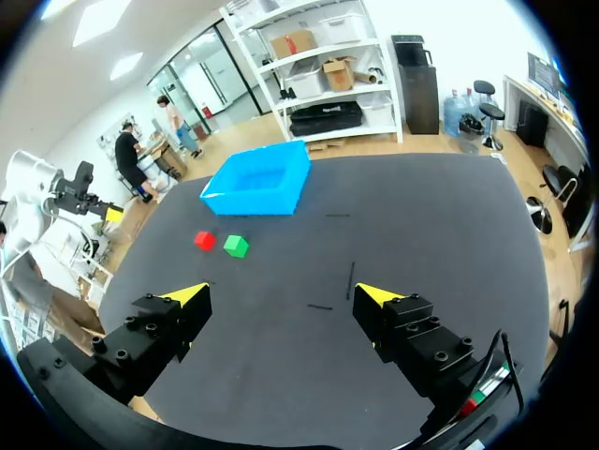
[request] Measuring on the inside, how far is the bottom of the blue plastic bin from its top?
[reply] 7.1 centimeters.
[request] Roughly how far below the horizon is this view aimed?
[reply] 47 degrees.
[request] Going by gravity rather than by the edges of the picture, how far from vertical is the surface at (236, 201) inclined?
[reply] 3 degrees.
